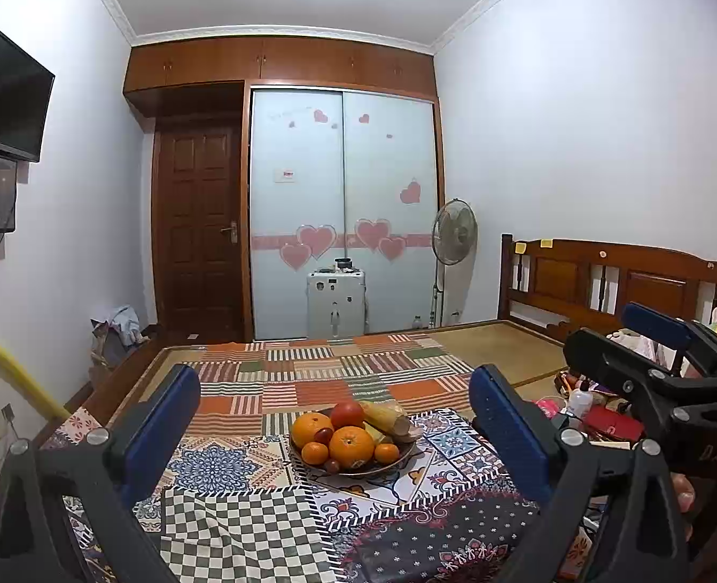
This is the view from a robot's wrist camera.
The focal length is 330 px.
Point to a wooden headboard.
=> (602, 282)
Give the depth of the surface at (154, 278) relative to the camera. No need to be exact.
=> 2.6m
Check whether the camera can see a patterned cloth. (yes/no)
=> yes
